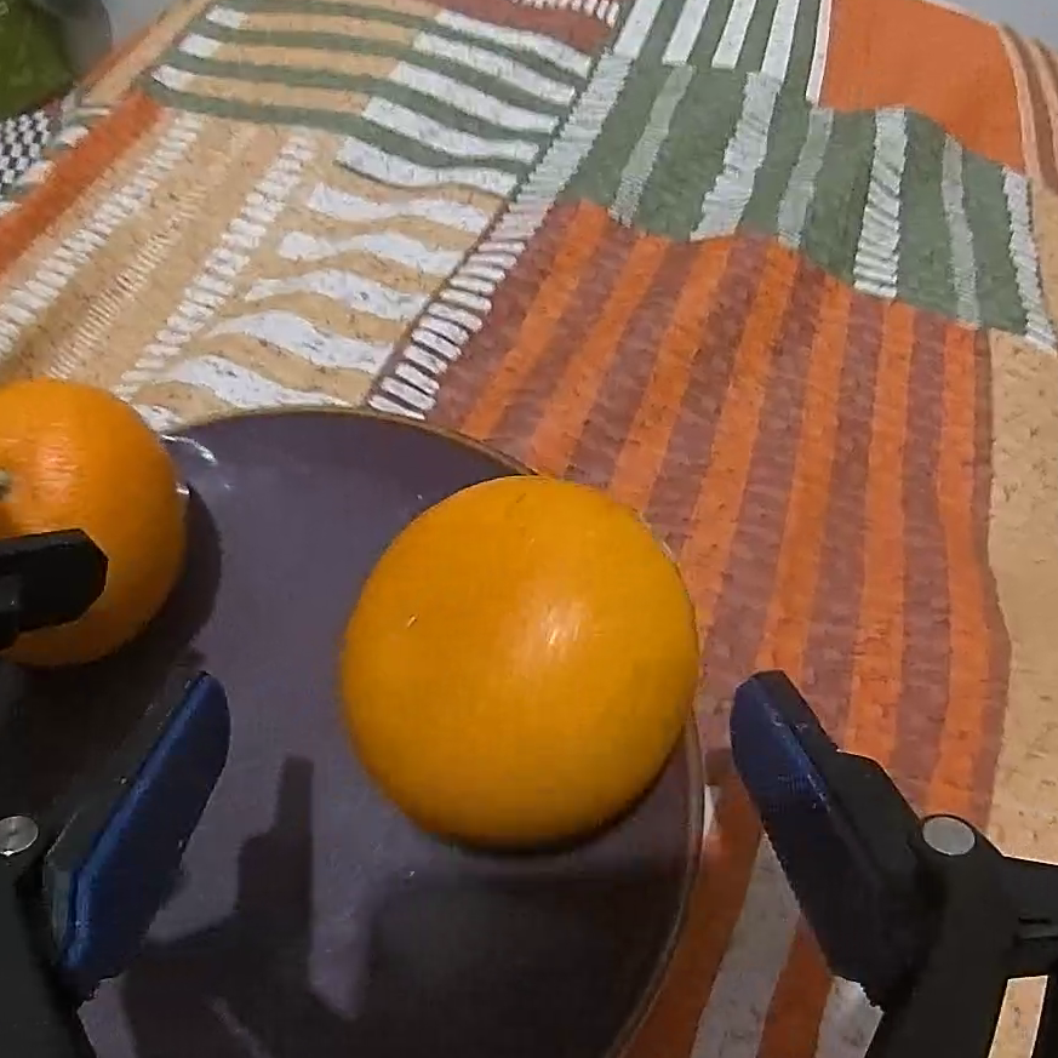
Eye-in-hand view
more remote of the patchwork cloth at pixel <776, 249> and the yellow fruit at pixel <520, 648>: patchwork cloth
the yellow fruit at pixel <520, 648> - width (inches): 2.3
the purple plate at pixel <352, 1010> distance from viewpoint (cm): 11.4
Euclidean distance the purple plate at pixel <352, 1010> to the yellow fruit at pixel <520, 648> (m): 0.079
